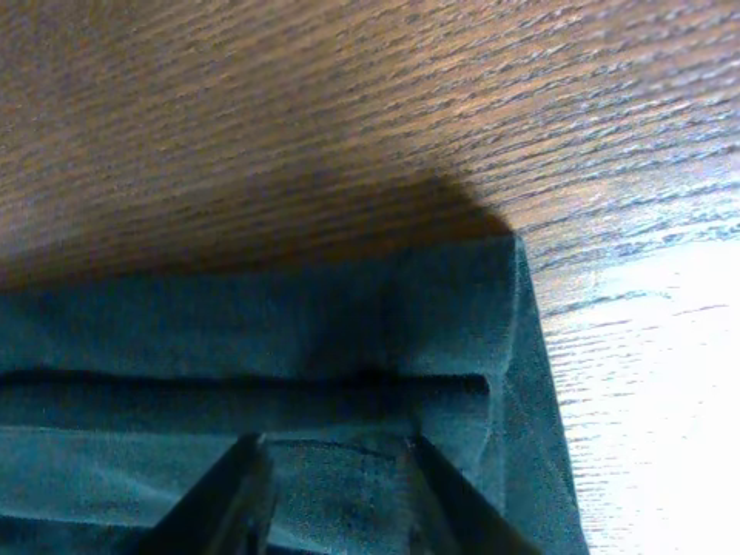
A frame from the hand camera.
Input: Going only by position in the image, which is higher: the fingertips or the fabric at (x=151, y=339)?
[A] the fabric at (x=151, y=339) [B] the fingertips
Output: [A] the fabric at (x=151, y=339)
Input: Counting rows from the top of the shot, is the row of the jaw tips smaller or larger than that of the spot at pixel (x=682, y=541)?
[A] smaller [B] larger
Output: [A] smaller
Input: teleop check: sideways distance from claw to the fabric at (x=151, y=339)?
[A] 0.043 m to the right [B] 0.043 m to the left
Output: [B] 0.043 m to the left
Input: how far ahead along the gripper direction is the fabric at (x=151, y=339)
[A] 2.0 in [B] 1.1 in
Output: [B] 1.1 in
